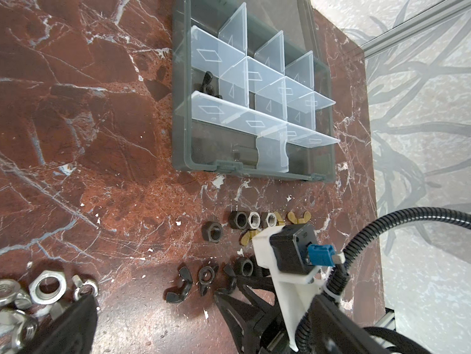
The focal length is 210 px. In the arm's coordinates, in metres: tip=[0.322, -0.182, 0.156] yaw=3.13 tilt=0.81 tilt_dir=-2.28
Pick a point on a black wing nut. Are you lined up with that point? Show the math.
Black wing nut: pixel (207, 85)
Where the gripper would land if it went straight down: (121, 257)
Offset right in the image ≈ 0.090 m
Offset up in the image ≈ 0.194 m
Image right, in the arm's axes = (cos(yaw), sin(yaw)) = (cos(3.13), sin(3.13)) = (-1.000, 0.012)
Image up, in the arm's axes = (-sin(yaw), cos(yaw)) = (-0.012, -1.000)
Move = offset right × image right + offset up × image up = 0.090 × (-1.000, 0.012) + 0.194 × (-0.012, -1.000) = (-0.092, -0.193) m
Target = tip + move = (0.322, -0.182) + (-0.092, -0.193) = (0.230, -0.375) m
Length of the move = √((-0.092)² + (-0.193)²) = 0.214 m
Lined up (within 0.02 m)? 0.214 ≥ 0.02, so no
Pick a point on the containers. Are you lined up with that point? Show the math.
Containers: pixel (182, 130)
Where the gripper would land if it went straight down: (121, 257)
Offset right in the image ≈ 0.043 m
Offset up in the image ≈ 0.120 m
Image right, in the arm's axes = (cos(yaw), sin(yaw)) = (cos(3.13), sin(3.13)) = (-1.000, 0.012)
Image up, in the arm's axes = (-sin(yaw), cos(yaw)) = (-0.012, -1.000)
Move = offset right × image right + offset up × image up = 0.043 × (-1.000, 0.012) + 0.120 × (-0.012, -1.000) = (-0.044, -0.119) m
Target = tip + move = (0.322, -0.182) + (-0.044, -0.119) = (0.278, -0.301) m
Length of the move = √((-0.044)² + (-0.119)²) = 0.127 m
Lined up (within 0.02 m)? 0.127 ≥ 0.02, so no
